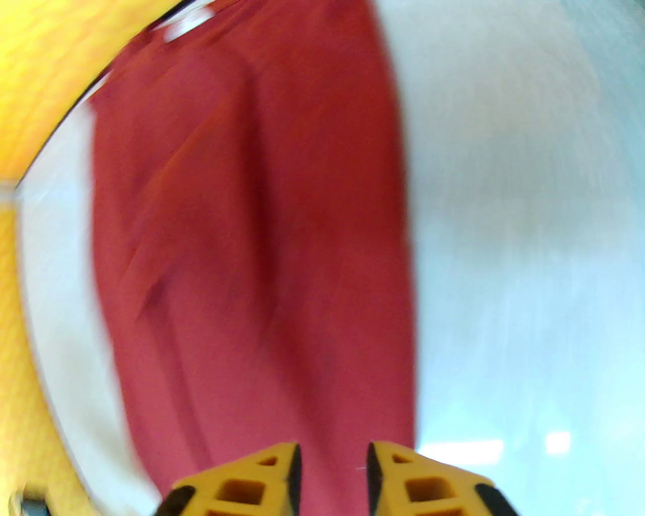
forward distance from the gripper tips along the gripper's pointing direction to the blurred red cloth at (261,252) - 4.4 in
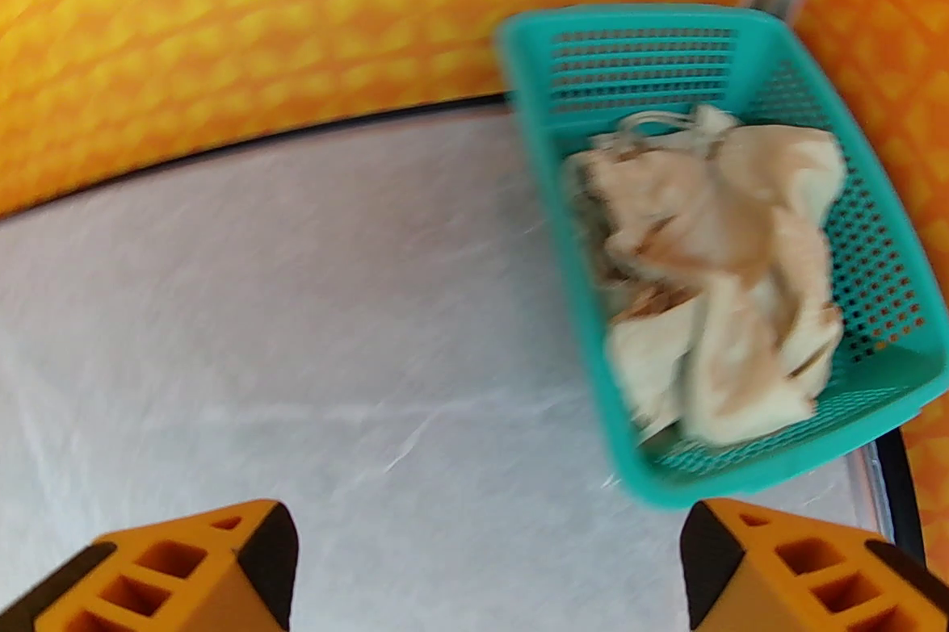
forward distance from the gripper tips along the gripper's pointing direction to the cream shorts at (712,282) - 6.4 in
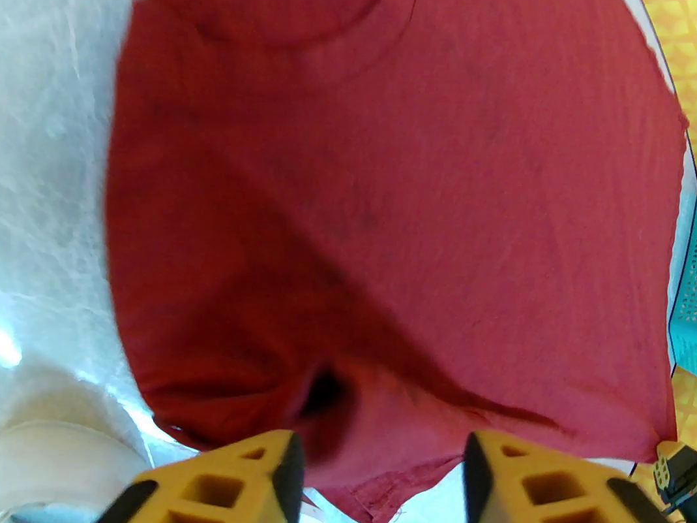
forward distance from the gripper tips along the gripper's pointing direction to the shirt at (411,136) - 5.7 in
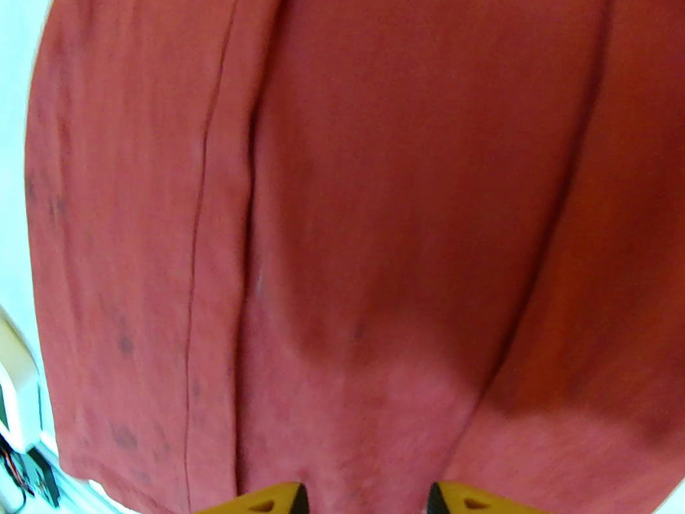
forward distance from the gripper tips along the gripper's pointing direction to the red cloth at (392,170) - 2.1 in
